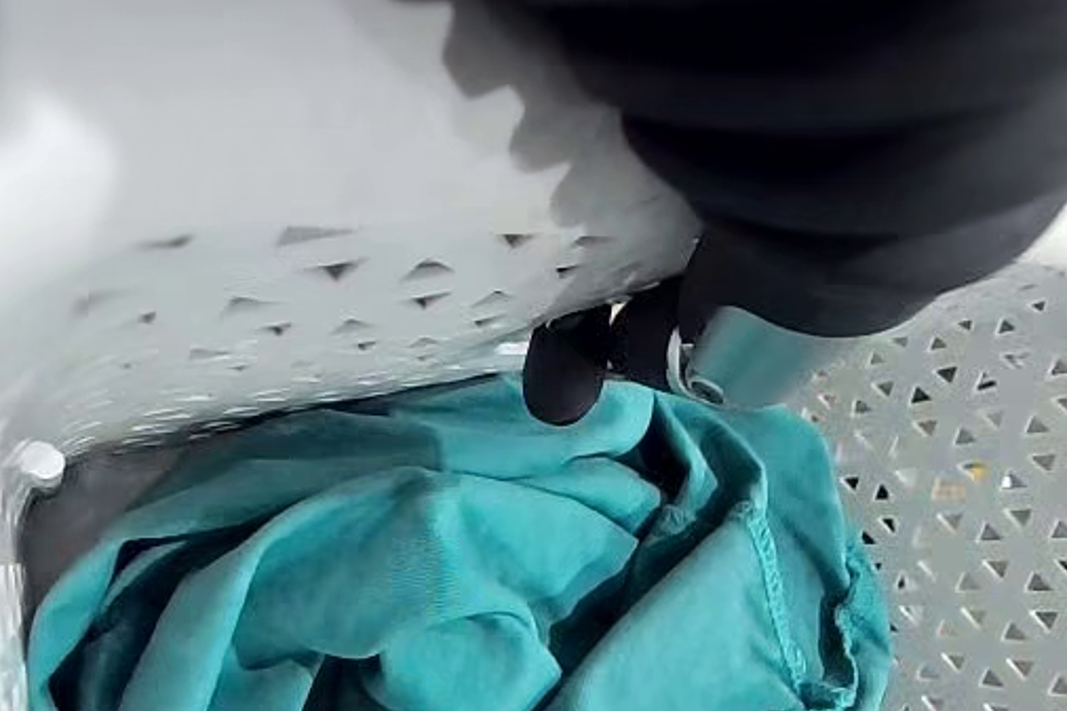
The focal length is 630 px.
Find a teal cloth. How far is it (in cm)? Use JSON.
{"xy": [450, 617], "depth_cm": 13.3}
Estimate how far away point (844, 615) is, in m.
0.19
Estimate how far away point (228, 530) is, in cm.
13.7
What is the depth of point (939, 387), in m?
0.20
